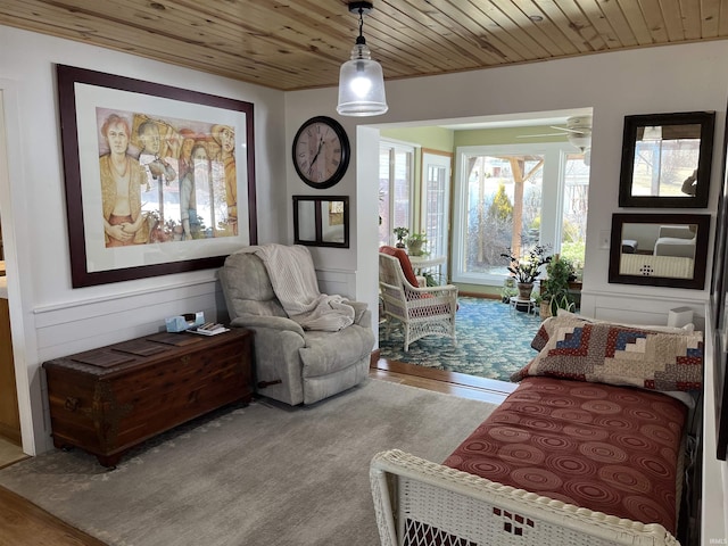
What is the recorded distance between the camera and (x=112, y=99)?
10.7 feet

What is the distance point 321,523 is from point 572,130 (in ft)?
13.2

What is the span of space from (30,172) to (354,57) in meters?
1.85

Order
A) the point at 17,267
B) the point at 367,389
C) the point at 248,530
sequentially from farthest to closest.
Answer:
the point at 367,389
the point at 17,267
the point at 248,530

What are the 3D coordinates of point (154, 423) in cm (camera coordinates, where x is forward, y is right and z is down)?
(305, -119, 86)

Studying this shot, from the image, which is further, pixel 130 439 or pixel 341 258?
pixel 341 258

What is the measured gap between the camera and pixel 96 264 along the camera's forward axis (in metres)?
3.24

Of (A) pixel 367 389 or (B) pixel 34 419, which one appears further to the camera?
(A) pixel 367 389

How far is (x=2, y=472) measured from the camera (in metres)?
2.84

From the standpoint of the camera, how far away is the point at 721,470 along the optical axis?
42.9 inches

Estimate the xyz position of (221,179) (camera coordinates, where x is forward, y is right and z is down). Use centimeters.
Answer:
(405, -108, -71)

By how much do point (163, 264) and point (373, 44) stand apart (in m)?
1.98

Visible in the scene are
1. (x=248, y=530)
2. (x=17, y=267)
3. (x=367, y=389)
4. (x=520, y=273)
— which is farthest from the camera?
(x=520, y=273)

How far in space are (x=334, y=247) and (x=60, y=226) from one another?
209 centimetres

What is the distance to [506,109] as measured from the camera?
368cm

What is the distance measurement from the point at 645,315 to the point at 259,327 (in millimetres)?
2490

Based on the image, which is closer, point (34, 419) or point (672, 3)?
point (672, 3)

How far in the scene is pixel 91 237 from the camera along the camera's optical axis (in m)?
3.21

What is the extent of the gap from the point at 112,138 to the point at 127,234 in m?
0.60

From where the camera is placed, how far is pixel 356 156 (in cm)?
437

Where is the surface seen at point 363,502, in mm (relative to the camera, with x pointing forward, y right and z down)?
(2547, -3, 1087)

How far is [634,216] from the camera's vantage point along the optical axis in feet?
10.8

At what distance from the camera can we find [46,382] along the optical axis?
3010 millimetres
